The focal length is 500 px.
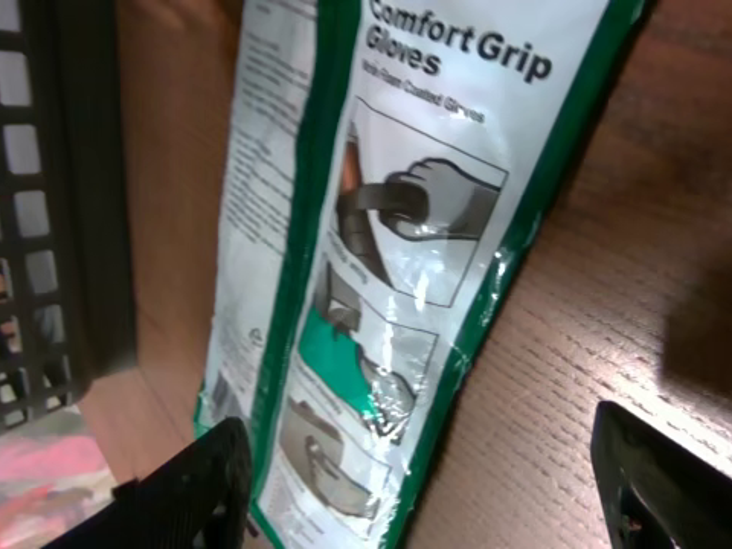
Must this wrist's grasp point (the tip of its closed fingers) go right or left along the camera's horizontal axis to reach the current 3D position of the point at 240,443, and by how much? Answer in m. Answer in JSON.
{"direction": "left", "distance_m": 0.031}

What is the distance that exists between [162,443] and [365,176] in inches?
13.07

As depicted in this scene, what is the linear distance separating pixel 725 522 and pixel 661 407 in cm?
5.2

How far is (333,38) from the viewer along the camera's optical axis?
0.136 metres

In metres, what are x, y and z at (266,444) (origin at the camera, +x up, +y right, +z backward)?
(-0.069, -0.040, -0.206)

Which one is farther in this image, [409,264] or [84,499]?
[84,499]

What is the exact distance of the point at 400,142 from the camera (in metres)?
0.121

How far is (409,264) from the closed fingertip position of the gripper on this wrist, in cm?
4.7

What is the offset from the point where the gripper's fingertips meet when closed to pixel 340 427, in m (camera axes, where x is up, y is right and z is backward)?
(-0.014, -0.016, -0.065)

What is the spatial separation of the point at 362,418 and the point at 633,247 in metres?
0.091

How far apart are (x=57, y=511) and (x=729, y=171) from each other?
3.556 feet

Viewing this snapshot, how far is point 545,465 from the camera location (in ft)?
0.411

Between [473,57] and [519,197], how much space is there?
31 millimetres

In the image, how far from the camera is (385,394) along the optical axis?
141 mm

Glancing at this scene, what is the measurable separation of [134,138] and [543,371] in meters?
0.279

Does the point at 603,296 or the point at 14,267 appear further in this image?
the point at 14,267

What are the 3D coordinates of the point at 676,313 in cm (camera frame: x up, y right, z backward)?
(-0.8, 6.3, -9.5)

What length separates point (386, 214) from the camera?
0.126 meters

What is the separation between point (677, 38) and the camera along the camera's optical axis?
0.086 metres

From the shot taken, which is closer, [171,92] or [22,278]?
[171,92]

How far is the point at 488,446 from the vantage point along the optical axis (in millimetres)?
139

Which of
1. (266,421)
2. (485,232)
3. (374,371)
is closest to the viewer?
(485,232)

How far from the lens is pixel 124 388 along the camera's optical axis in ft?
1.419

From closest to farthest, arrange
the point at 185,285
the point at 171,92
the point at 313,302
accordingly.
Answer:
the point at 313,302 < the point at 171,92 < the point at 185,285

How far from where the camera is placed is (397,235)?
12.4 centimetres

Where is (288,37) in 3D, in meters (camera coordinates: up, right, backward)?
(0.073, -0.023, -0.155)

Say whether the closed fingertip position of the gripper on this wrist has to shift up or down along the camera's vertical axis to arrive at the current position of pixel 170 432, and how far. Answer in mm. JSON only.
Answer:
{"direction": "down", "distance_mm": 77}
